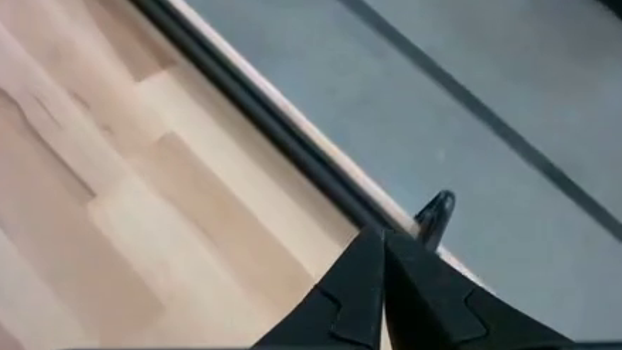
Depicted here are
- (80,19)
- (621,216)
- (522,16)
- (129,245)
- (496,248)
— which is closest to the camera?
(129,245)

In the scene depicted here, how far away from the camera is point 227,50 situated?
42.2cm

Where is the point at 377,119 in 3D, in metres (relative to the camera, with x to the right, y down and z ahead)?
(0.221, -0.181, 1.516)

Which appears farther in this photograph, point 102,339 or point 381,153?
point 381,153

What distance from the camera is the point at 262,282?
329 millimetres

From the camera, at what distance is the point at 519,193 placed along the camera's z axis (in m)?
1.477

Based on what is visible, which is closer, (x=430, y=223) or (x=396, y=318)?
(x=396, y=318)

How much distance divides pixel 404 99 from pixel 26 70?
1336 mm

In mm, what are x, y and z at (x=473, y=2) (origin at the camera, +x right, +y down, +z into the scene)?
(703, -744, 1945)

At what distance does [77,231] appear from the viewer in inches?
12.71

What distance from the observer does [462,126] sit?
1574mm

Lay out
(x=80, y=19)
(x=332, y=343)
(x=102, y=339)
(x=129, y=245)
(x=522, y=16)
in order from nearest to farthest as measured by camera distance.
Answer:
(x=332, y=343)
(x=102, y=339)
(x=129, y=245)
(x=80, y=19)
(x=522, y=16)

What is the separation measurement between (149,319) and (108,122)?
0.513ft

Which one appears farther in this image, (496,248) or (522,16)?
(522,16)

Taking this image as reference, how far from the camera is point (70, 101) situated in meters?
0.370

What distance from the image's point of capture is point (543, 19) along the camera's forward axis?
6.537ft

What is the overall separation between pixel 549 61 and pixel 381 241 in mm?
2065

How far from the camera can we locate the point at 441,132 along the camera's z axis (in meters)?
1.544

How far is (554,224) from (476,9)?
0.999 m

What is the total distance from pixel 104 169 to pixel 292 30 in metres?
1.391

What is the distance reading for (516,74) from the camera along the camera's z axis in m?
1.769

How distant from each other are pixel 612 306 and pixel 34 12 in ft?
5.123

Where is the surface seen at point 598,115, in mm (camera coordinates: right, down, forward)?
(1142, -237, 1750)
